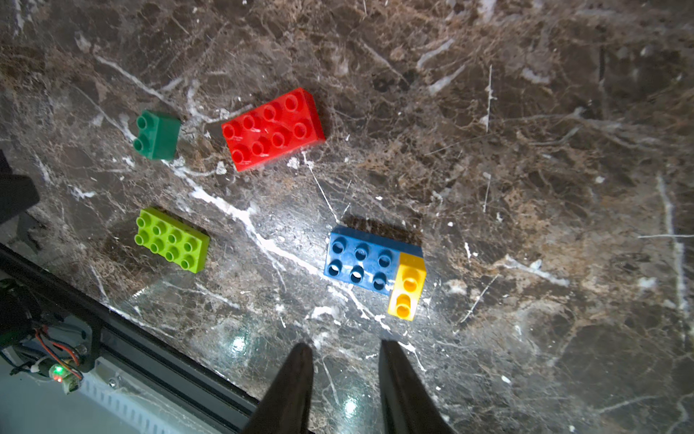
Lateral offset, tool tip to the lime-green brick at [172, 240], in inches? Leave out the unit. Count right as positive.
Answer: -5.9
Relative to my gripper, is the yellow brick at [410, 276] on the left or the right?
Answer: right
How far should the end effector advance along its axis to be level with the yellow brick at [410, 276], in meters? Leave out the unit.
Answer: 0.047
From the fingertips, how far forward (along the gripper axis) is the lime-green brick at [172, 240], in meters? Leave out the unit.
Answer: 0.114
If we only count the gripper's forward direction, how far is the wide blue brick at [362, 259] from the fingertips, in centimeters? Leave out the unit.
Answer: 7.0
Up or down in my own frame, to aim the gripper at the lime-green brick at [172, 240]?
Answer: down
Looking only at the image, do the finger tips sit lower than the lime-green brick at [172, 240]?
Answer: yes
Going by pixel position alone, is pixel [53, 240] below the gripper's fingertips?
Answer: no
